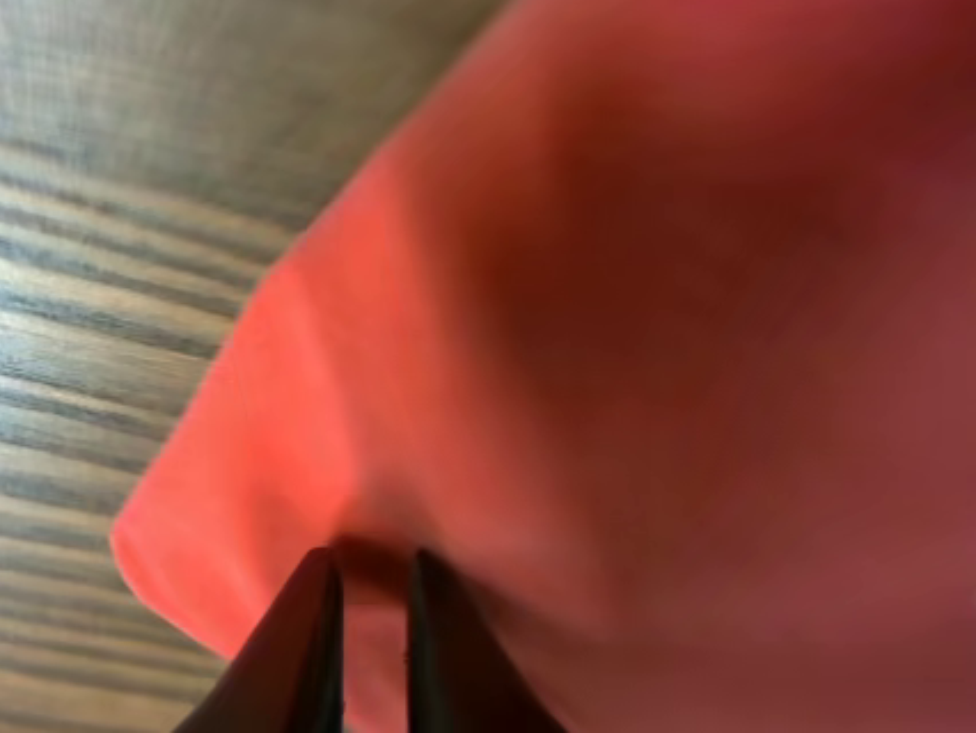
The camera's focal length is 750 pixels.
Looking at the wrist feed, should the fingers be moved up or down to point at the red cloth at (667, 353)? Use a full sentence.
Aiming the end effector at the red cloth at (667, 353) requires, in the camera image, a move up.
Determine the left-right offset of the red cloth at (667, 353) from the fingertips. Give it in cm. Use a full sentence.
The off-center distance of the red cloth at (667, 353) from the gripper centerline is 4.2 cm right.
Quick check: fingertips to the red cloth at (667, 353), along the approach axis, how far, in cm? Use a full sentence.
Along the tool axis, the red cloth at (667, 353) sits beyond the tool tip by 2.3 cm.
